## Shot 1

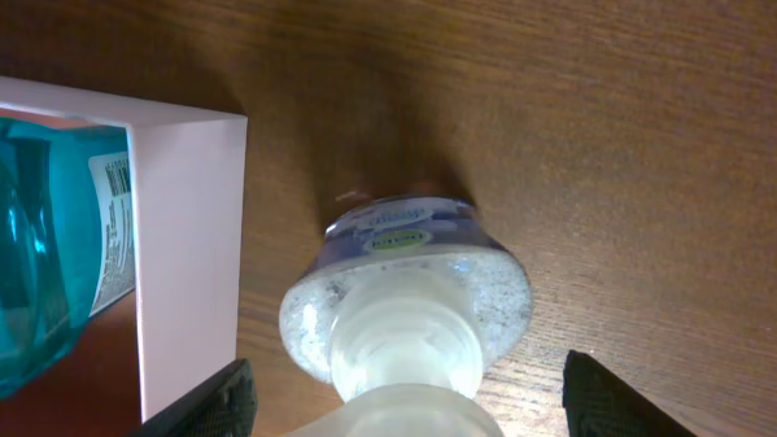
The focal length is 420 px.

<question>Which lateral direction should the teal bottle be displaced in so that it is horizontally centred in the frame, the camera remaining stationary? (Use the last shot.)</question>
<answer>right</answer>
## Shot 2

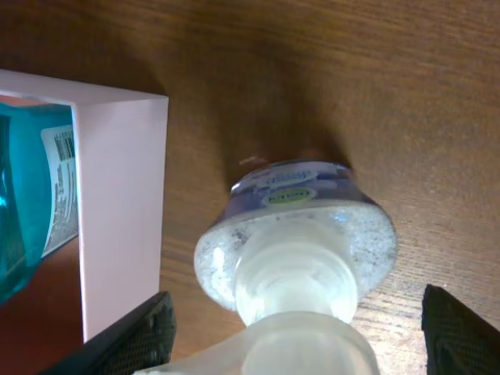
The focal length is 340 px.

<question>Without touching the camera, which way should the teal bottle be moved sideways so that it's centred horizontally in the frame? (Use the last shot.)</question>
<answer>right</answer>
